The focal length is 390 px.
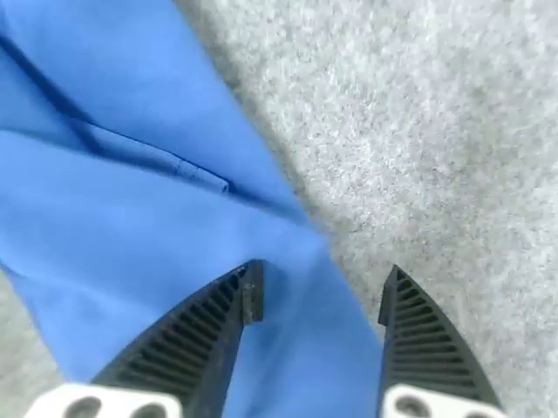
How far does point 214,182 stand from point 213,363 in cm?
7.0

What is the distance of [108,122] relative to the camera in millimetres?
135

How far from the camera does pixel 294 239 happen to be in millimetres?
145

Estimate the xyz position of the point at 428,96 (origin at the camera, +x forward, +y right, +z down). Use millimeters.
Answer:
(145, 52, -42)

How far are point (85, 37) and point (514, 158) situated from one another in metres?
0.161

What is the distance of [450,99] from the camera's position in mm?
146

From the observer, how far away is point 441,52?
0.141 metres

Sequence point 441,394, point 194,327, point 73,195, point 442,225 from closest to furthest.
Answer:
point 441,394 → point 194,327 → point 73,195 → point 442,225

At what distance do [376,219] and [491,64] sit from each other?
70 millimetres

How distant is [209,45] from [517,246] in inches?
5.72

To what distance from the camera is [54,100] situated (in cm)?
13.2

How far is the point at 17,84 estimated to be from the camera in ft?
0.415

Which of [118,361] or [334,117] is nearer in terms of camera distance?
[118,361]

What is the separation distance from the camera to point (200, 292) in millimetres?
111

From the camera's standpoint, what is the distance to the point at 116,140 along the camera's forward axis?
13.6 cm

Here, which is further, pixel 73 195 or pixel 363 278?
pixel 363 278

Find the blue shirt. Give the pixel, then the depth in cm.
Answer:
[114, 199], 13.6 cm

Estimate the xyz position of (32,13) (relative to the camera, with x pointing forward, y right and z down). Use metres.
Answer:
(0.122, -0.080, -0.062)
